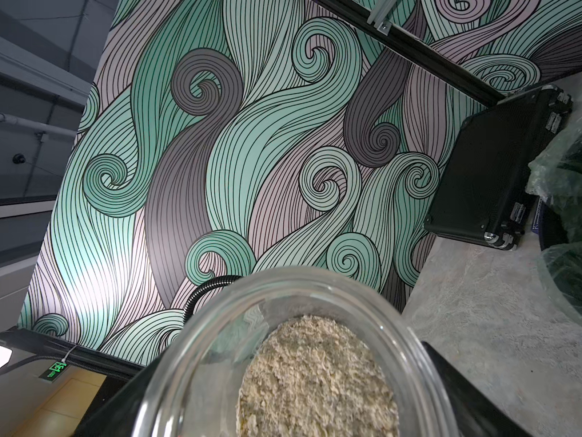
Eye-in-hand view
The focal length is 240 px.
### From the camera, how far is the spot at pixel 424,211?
69.9 centimetres

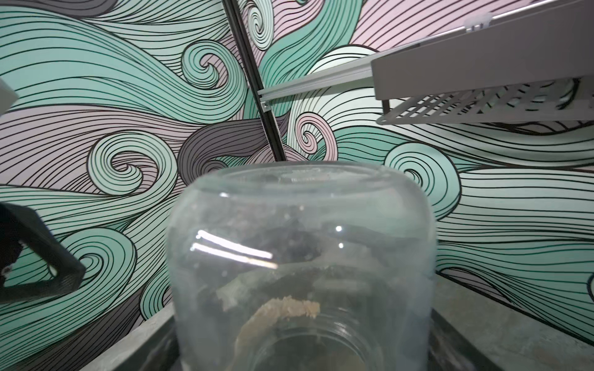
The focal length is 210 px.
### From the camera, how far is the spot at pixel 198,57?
54.3 centimetres

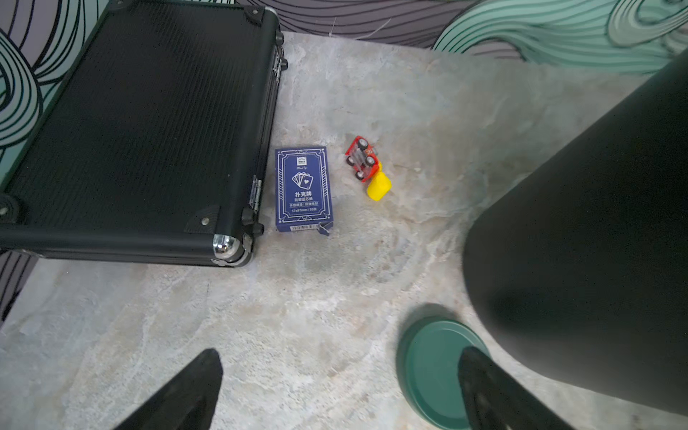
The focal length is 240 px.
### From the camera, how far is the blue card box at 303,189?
26.2 centimetres

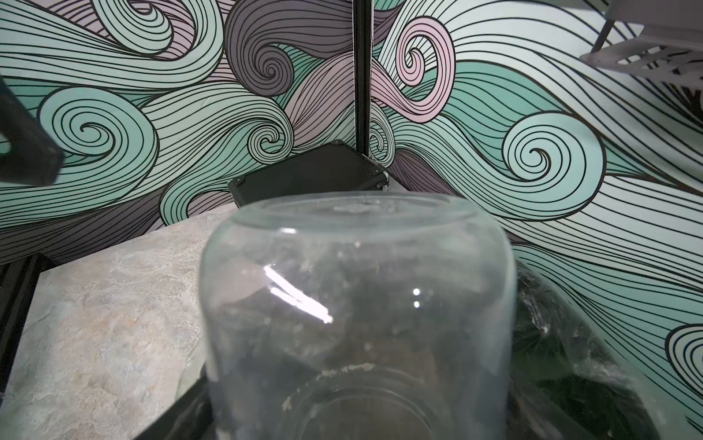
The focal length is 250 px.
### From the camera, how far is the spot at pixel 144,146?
47.3 centimetres

